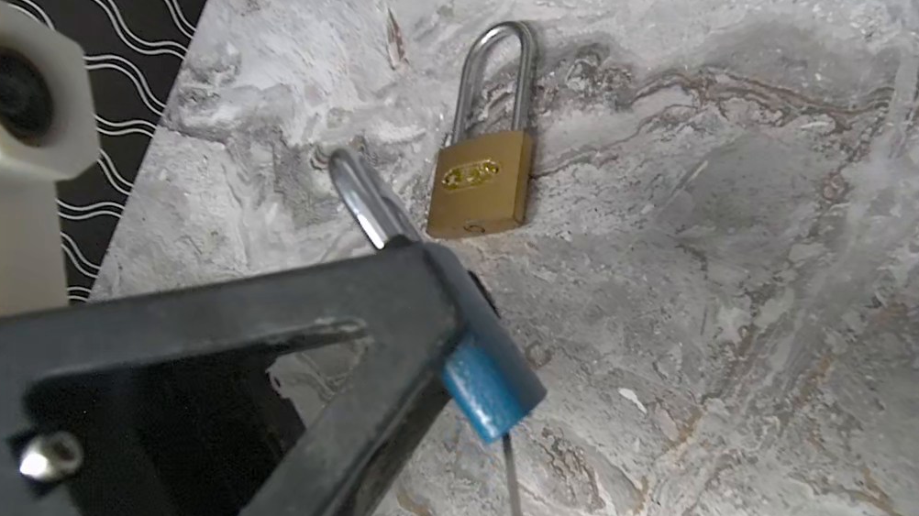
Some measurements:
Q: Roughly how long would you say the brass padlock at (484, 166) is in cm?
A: Around 12.0 cm, longest side.
